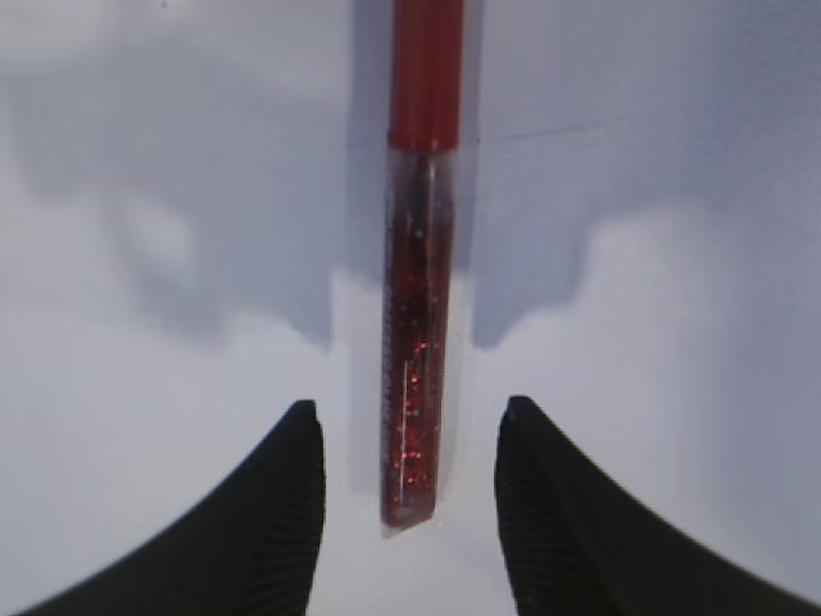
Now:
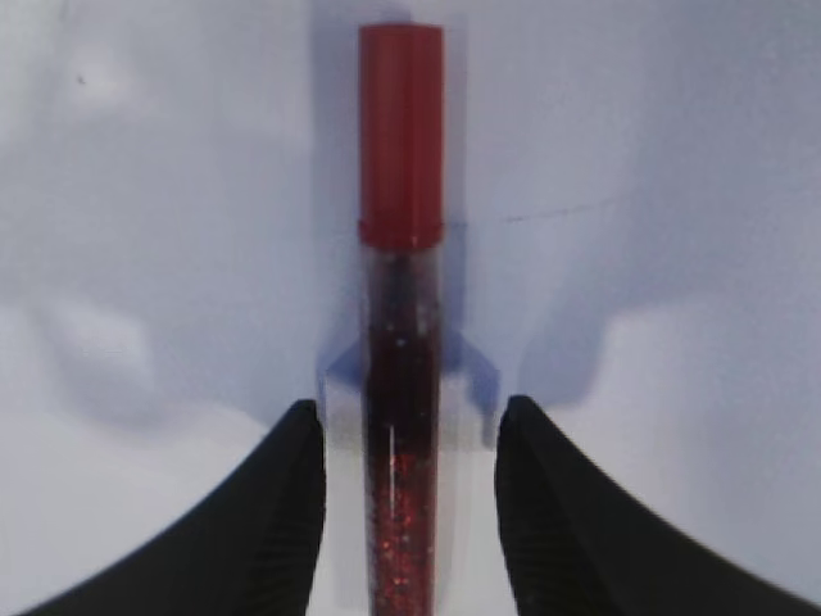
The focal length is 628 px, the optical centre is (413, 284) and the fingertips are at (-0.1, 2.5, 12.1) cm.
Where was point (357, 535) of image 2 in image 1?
[373, 403]
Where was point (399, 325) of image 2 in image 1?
[418, 218]
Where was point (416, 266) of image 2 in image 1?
[434, 167]
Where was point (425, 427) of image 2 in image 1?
[435, 309]
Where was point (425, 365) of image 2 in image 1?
[439, 255]
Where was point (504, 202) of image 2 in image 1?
[512, 118]
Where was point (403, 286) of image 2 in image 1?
[423, 185]
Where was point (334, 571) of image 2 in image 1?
[348, 451]
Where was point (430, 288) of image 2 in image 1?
[446, 188]
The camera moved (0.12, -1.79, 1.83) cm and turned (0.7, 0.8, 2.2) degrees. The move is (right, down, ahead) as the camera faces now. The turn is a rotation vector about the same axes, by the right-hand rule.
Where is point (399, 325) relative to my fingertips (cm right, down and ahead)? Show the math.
Same point in image 1: (418, 218)
Lens distortion: small
With the camera's turn undone = (418, 218) rotated by (-0.7, -0.8, -2.2) degrees = (407, 226)
Disparity in y = 226 − 325 = -99 px
Pixels from centre = 226 − 284 = -58 px
Depth = (focal length × move down − pixels from centre × move ahead) / disparity = (628 × (-1.79) − (-58) × 1.83) / (-99) = (-1124.12 − (-106.14)) / (-99) = -1017.98 / (-99) = 10.3 cm
Right of the camera = (x − centre x) × depth / focal length = (399 − 413) × 10.3 / 628 = -0.2 cm
Down from the camera = (y − centre y) × depth / focal length = (325 − 284) × 10.3 / 628 = 0.7 cm
From the fingertips = (right, down, depth) − fingertips = (-0.2, 0.7, 10.3) − (-0.1, 2.5, 12.1) = (-0.1, -1.8, -1.8) cm
Would the fingertips close on that exact spot? no
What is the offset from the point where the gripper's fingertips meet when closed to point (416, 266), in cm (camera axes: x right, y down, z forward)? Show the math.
Same point in image 1: (434, 167)
Lens distortion: small
With the camera's turn undone = (434, 167) rotated by (-0.7, -0.8, -2.2) degrees = (421, 174)
Disparity in y = 174 − 266 = -92 px
Pixels from centre = 174 − 284 = -110 px
Depth = (focal length × move down − pixels from centre × move ahead) / disparity = (628 × (-1.79) − (-110) × 1.83) / (-92) = (-1124.12 − (-201.3)) / (-92) = -922.82 / (-92) = 10.0 cm
Right of the camera = (x − centre x) × depth / focal length = (416 − 413) × 10.0 / 628 = 0.0 cm
Down from the camera = (y − centre y) × depth / focal length = (266 − 284) × 10.0 / 628 = -0.3 cm
From the fingertips = (right, down, depth) − fingertips = (0.0, -0.3, 10.0) − (-0.1, 2.5, 12.1) = (0.1, -2.8, -2.1) cm
Would the fingertips close on that exact spot? no
